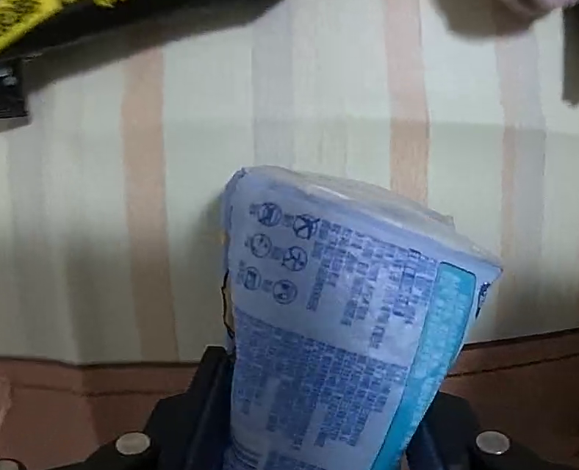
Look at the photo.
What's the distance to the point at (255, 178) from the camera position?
3.5 in.

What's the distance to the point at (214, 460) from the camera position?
3.4 in.

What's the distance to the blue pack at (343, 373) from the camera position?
3.3 in.

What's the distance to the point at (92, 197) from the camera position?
4.6 in.

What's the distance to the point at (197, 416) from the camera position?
3.3 in.

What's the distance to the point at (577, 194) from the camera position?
4.9 in.

